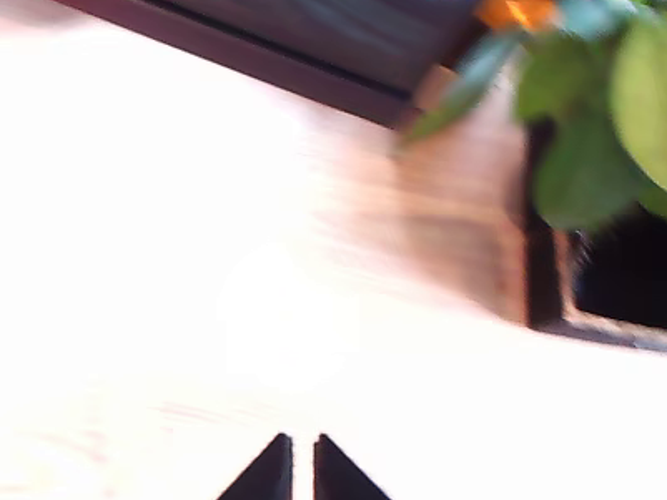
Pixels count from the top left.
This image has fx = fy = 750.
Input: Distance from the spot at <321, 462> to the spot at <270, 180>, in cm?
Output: approx. 28 centimetres
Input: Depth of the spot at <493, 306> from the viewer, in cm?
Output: approx. 40 centimetres
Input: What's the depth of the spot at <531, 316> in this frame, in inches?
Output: approx. 16 inches
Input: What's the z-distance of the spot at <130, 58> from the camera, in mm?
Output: approx. 381 millimetres
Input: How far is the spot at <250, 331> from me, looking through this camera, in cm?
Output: approx. 36 centimetres
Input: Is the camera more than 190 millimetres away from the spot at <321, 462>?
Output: nope
